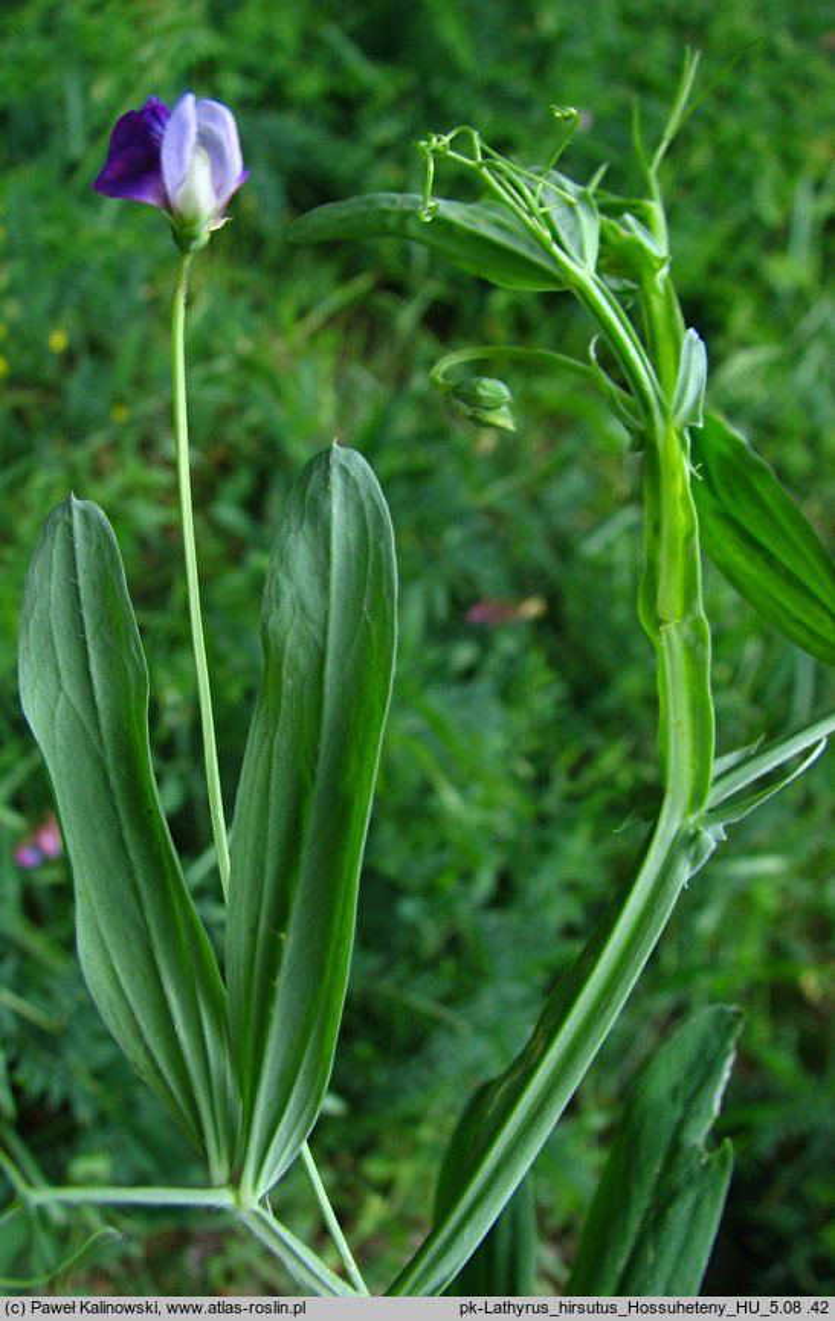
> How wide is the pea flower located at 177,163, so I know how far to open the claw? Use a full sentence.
The breadth of the pea flower located at 177,163 is about 1cm.
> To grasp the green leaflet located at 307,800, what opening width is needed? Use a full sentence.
The physical width of the green leaflet located at 307,800 comes out to 1cm.
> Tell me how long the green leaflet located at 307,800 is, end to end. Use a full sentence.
The real-world length of the green leaflet located at 307,800 comes to approximately 6cm.
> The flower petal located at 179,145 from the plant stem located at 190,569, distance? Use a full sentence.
The distance of the flower petal located at 179,145 from the plant stem located at 190,569 is about 3cm.
